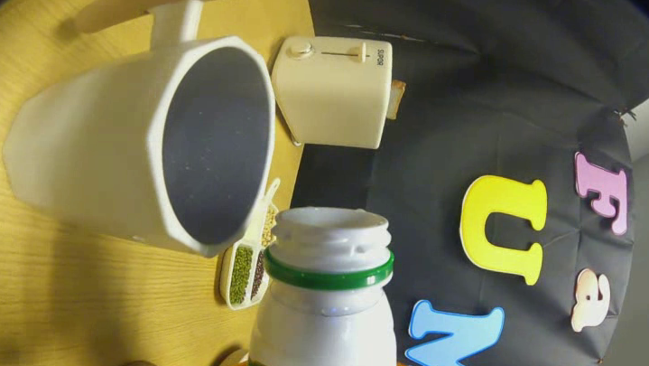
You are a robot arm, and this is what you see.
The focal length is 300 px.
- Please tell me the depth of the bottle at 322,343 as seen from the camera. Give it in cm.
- The bottle at 322,343 sits about 7.3 cm away.
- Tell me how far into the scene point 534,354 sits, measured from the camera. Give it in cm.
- Depth: 57.4 cm.
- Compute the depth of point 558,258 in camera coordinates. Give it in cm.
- Point 558,258 sits about 68.1 cm away.
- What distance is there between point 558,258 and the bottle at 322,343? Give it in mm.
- Best guess: 966 mm.
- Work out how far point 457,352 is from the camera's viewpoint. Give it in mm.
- I'd estimate 592 mm.
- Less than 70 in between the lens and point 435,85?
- Yes.
